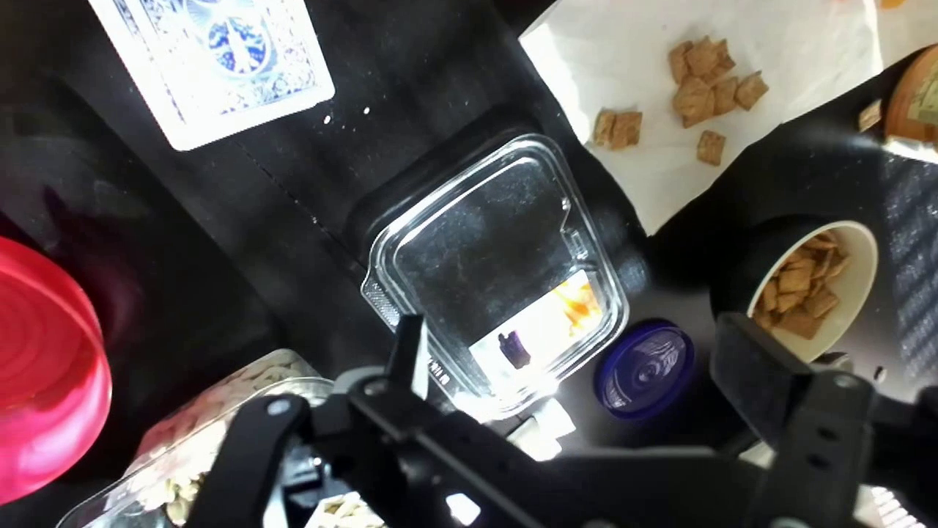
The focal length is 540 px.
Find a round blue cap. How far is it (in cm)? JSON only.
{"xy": [645, 370], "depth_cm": 42.4}
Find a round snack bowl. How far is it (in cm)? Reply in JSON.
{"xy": [859, 272], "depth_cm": 37.3}
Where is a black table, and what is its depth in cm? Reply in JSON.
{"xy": [241, 257], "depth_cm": 26.3}
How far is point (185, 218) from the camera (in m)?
0.246
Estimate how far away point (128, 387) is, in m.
0.270
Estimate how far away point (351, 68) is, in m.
0.245
